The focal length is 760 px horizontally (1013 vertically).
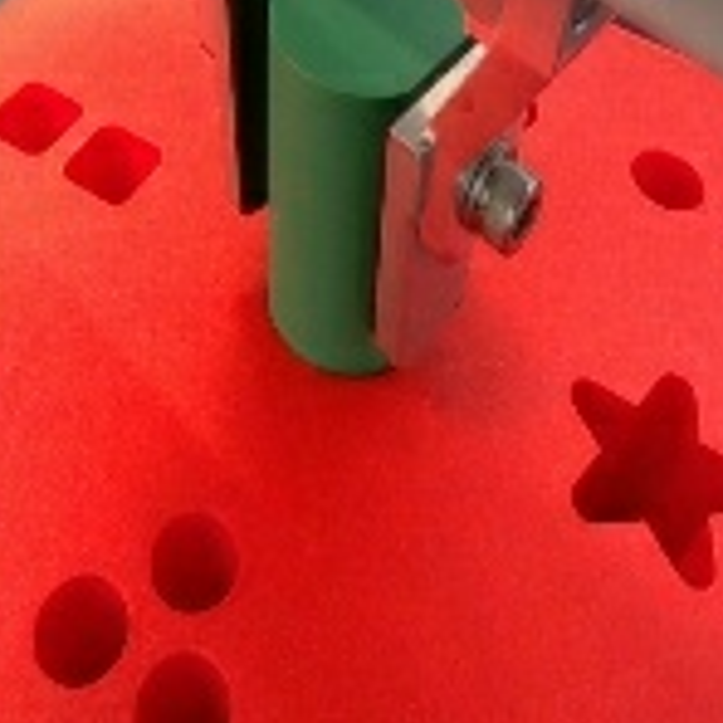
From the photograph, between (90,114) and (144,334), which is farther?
(90,114)

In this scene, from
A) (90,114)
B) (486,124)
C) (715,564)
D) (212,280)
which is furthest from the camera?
(90,114)

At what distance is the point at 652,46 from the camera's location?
22.4cm

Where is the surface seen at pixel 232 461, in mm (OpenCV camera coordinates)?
(-25, 14, 142)

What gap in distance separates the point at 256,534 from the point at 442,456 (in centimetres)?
3.7

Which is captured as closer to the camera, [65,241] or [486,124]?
[486,124]

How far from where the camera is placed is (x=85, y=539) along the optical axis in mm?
130

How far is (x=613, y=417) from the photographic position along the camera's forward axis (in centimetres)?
16.1

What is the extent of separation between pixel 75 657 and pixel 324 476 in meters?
0.051

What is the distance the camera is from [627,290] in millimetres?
174

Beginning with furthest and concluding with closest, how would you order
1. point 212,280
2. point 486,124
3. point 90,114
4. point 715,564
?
point 90,114 → point 212,280 → point 715,564 → point 486,124

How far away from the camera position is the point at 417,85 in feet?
0.392

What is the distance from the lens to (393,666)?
127 millimetres

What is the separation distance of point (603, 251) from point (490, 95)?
80 mm

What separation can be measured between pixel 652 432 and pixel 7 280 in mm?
138

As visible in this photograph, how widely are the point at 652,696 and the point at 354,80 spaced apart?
0.291 feet

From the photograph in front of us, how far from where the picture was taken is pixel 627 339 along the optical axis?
167 millimetres

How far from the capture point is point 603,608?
134 mm

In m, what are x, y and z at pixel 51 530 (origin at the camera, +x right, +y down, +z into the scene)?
(-0.055, 0.022, 0.130)

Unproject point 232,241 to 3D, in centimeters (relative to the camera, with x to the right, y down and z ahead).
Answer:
(-2.9, -2.0, 16.8)

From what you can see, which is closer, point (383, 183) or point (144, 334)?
point (383, 183)

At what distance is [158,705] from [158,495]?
0.028 meters

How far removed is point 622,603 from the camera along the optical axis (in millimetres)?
135
